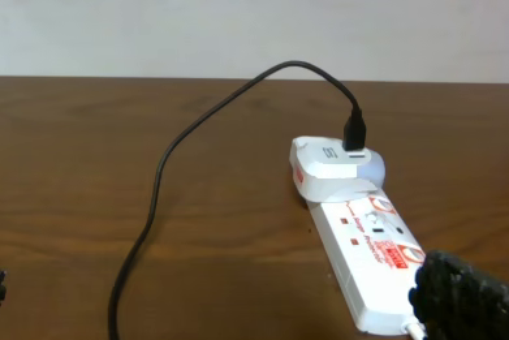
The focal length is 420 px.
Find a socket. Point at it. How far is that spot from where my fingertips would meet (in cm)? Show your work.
Where the fingertips would meet: at (193, 299), depth ≈ 9.5 cm
Socket: at (374, 257), depth ≈ 29.1 cm
Forward = object depth − fingertip depth = 29.1 − 9.5 = 19.6 cm
Right of the fingertips ≈ 12.5 cm
Down from the fingertips ≈ 4.3 cm
Straight-line distance = √(forward² + right² + down²) = √(19.6² + 12.5² + 4.3²) = 23.6 cm
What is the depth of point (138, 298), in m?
0.289
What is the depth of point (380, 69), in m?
0.626
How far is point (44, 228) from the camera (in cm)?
34.5
